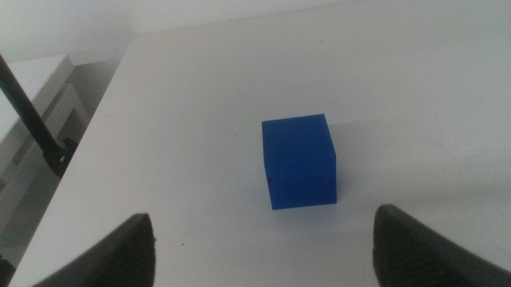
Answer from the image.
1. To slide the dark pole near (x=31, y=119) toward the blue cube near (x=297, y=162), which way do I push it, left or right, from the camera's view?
Right.
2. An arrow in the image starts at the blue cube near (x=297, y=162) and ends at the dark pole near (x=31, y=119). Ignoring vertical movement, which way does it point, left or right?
Left.
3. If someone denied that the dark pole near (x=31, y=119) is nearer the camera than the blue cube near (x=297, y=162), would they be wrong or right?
Right.
